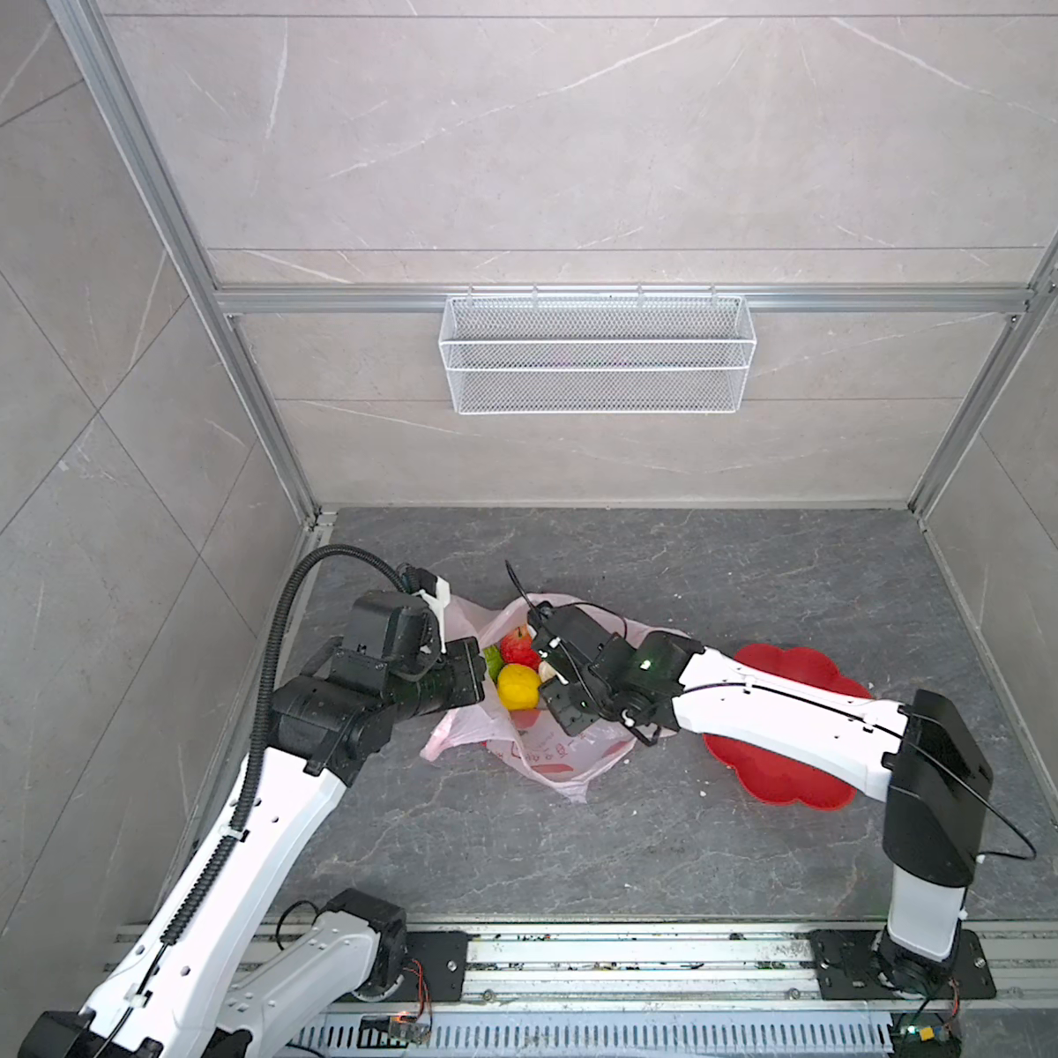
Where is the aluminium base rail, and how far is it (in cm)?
(426, 976), 74.3 cm
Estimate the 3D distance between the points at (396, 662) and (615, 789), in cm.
45.7
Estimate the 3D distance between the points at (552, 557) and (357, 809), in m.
0.510
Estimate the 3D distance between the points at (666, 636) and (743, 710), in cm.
10.5
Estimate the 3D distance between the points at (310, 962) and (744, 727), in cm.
42.9
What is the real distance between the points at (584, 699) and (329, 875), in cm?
43.1
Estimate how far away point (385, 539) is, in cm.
118.7
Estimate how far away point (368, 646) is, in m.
0.532
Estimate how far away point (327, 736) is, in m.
0.472
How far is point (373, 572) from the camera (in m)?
1.136
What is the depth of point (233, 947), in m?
0.417
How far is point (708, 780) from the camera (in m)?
0.897
